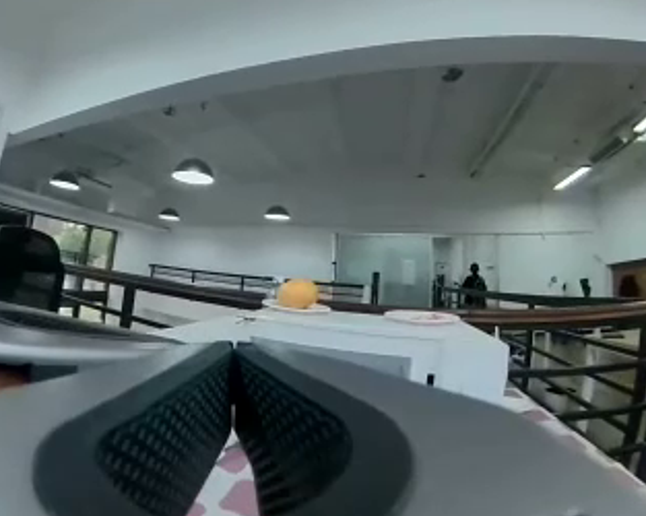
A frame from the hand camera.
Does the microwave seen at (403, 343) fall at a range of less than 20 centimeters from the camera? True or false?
false
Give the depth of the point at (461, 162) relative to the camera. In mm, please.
5427
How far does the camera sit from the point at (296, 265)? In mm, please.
5183
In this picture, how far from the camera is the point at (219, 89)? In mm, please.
1581
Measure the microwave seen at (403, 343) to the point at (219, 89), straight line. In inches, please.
67.0
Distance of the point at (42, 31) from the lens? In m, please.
1.897
